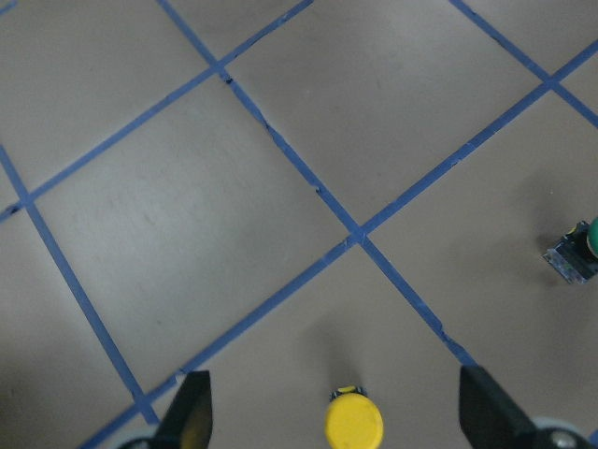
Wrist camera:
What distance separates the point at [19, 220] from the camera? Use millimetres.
445 millimetres
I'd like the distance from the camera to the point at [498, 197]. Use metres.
0.391 metres
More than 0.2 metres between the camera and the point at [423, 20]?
Yes
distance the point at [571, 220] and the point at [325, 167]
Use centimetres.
22.4 centimetres
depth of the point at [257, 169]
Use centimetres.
42.8 centimetres
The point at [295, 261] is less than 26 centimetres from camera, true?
No
